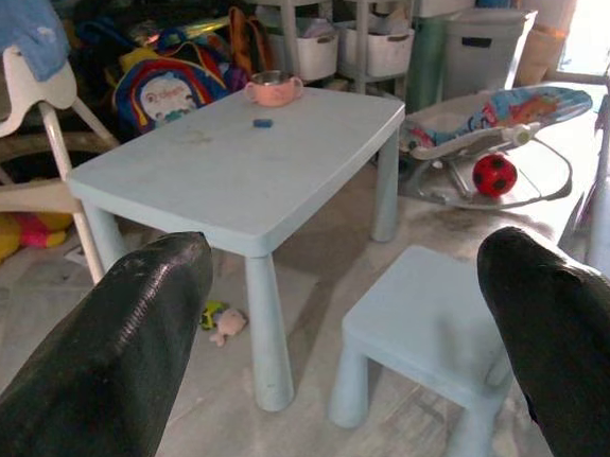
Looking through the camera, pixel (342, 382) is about 0.818 meters away.
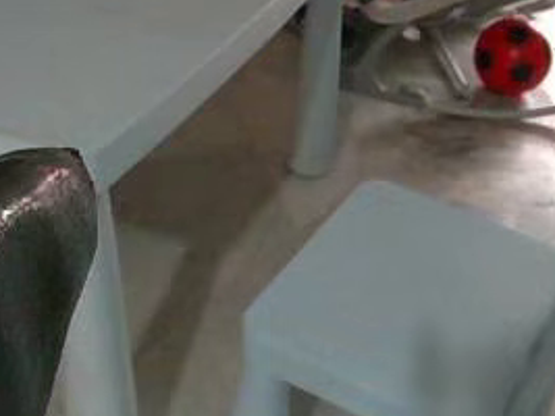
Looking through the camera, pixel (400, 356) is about 0.758 meters away.
